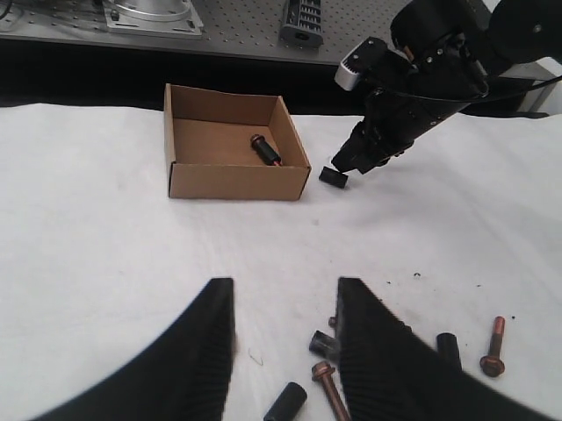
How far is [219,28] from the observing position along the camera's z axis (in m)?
0.673

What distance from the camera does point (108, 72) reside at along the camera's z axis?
22.83 inches

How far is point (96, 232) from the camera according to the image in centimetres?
40.5

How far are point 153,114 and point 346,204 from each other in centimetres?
27.2

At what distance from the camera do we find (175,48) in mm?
590

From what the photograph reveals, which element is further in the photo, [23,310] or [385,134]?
[385,134]

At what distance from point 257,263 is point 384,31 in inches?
24.51

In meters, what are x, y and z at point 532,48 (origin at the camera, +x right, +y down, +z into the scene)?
(0.213, -0.122, 0.371)

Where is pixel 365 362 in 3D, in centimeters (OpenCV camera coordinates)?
(1.7, 3.5, 8.8)

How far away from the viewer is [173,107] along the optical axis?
21.74 inches

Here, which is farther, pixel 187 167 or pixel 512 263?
pixel 512 263

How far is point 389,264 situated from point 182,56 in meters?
0.388

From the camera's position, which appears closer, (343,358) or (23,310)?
(343,358)

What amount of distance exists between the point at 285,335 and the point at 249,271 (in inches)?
2.81

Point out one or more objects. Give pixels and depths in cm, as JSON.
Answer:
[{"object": "single sleeve", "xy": [334, 175], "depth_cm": 53.8}]

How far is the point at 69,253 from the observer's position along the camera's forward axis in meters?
0.382

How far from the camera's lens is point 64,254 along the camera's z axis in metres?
0.380

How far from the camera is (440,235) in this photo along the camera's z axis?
525 mm
